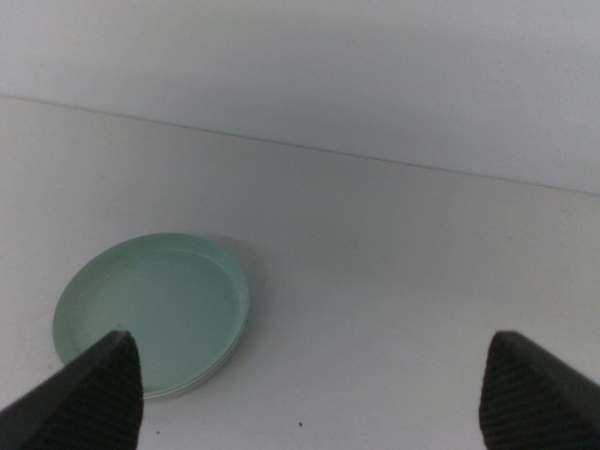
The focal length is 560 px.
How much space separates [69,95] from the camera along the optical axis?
80.0 cm

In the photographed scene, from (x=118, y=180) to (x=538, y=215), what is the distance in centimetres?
49.1

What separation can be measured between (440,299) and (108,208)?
1.281 feet

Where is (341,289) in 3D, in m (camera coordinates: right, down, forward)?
(0.043, 0.066, 0.577)

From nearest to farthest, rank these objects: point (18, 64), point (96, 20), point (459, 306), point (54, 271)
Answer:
point (459, 306) < point (54, 271) < point (96, 20) < point (18, 64)

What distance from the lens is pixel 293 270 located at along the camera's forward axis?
1.956 feet

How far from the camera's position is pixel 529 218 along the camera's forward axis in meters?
0.627

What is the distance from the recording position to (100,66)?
73.5 centimetres

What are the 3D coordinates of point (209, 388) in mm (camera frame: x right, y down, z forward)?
(-83, 148, 514)

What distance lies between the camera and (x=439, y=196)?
2.142 ft

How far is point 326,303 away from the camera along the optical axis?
56.8cm

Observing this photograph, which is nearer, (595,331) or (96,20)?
(595,331)

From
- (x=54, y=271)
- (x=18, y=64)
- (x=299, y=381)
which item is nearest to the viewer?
(x=299, y=381)

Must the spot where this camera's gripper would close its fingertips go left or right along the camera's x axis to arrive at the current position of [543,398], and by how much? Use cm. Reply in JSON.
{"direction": "right", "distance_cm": 3.7}

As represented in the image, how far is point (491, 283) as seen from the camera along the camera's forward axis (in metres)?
0.575

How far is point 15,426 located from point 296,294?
0.501 m

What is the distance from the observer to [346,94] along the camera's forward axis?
649 mm

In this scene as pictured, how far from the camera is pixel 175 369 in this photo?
20.48 inches

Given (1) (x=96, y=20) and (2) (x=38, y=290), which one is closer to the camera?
(2) (x=38, y=290)

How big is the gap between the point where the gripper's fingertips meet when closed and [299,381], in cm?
41.2

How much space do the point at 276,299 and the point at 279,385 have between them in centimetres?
9.2

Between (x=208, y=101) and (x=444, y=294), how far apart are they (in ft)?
1.234

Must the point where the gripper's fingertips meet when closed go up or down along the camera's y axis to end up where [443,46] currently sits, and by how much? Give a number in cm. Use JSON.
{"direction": "up", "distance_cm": 21.1}

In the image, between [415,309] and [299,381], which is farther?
[415,309]

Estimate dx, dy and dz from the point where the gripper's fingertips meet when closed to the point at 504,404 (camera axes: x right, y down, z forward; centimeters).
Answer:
(3.6, 0.3, -0.9)

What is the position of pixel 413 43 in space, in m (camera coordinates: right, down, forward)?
(0.115, -0.186, 0.583)
